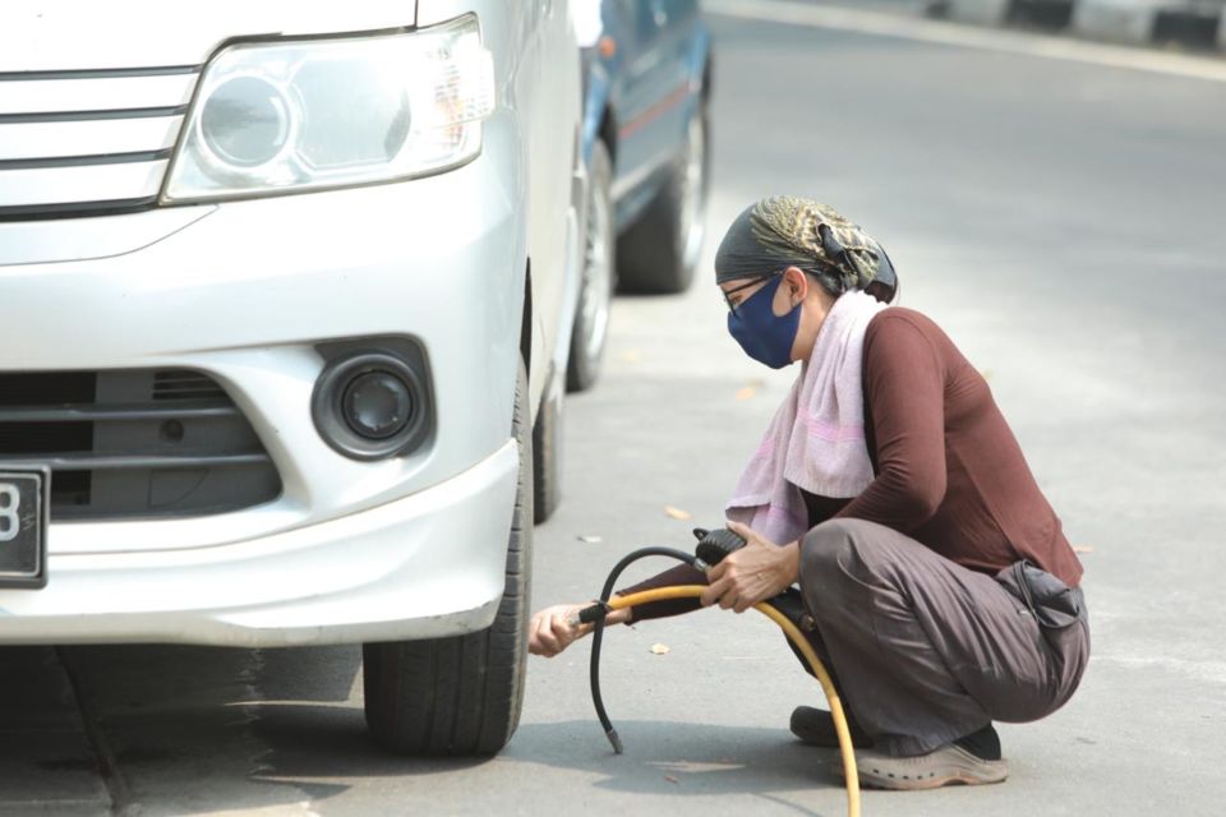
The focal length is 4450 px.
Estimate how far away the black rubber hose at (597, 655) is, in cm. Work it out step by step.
Opposite edges: (691, 553), (613, 752)
True size ≈ 37.0 cm
Apparent size = √((691 - 613)² + (752 - 553)²) = 214 px
Depth = focal length × true size / apparent size = 4450 × 37.0 / 214 = 769.4 cm
